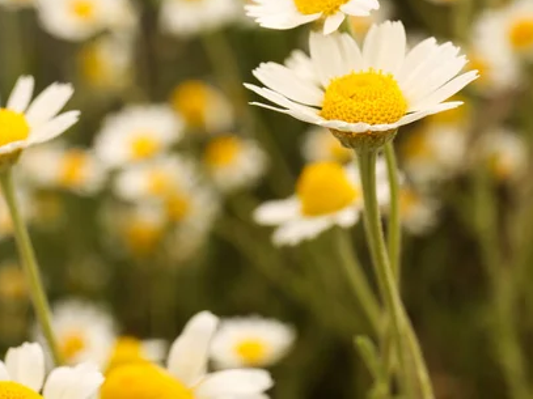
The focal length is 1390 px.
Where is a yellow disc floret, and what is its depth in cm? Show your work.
Location: (364, 98)
Edges: (322, 100), (406, 100)
Size in the image = 406 - 322 = 84 px
Physical size ≈ 1.2 cm
Distance from the camera = focal length × physical size / size in the image = 1390 × 1.2 / 84 = 19.9 cm
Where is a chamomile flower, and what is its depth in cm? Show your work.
Location: (367, 83)
Edges: (249, 88), (477, 72)
Size in the image = √((477 - 249)² + (88 - 72)²) = 229 px
Physical size ≈ 3.3 cm
Distance from the camera = focal length × physical size / size in the image = 1390 × 3.3 / 229 = 20.0 cm
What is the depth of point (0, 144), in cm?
21.6
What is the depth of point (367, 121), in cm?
19.3
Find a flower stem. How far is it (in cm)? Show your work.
Location: (30, 266)
Edges: (1, 172), (59, 365)
Size in the image = √((59 - 1)² + (365 - 172)²) = 202 px
Physical size ≈ 3.2 cm
Distance from the camera = focal length × physical size / size in the image = 1390 × 3.2 / 202 = 22.0 cm
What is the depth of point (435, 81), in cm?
19.6
